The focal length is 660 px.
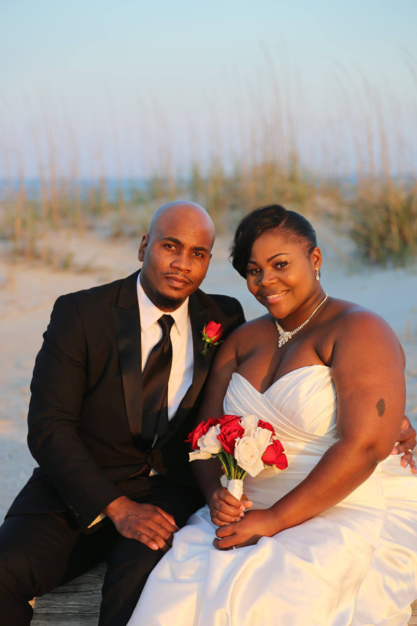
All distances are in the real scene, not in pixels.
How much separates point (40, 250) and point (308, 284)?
9.90 metres

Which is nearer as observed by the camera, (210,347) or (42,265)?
(210,347)

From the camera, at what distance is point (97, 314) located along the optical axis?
12.2ft

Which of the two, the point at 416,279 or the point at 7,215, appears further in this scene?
the point at 7,215

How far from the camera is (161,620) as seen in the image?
8.86 ft

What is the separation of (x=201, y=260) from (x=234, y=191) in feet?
34.1

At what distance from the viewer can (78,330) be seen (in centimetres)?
363

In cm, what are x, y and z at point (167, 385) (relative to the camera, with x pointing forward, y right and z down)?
(374, -23, 41)

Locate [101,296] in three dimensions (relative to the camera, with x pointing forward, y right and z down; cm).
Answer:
(380, -61, -9)

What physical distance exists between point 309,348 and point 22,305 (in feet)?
26.9

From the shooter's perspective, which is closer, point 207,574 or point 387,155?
point 207,574

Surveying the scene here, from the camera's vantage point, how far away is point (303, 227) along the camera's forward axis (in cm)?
353

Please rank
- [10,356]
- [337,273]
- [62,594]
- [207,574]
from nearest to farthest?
[207,574] → [62,594] → [10,356] → [337,273]

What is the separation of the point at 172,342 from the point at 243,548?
136 cm

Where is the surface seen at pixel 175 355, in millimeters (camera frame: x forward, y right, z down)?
(3854, -190, 247)

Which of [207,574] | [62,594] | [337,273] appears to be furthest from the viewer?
[337,273]

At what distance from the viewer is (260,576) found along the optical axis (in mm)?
2756

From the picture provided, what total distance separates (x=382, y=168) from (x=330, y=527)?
10120 mm

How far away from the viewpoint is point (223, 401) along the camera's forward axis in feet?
11.9

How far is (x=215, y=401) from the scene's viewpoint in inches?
144

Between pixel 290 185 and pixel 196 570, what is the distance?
1154 cm

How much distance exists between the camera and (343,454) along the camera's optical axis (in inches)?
116

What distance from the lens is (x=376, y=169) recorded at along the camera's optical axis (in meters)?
12.2
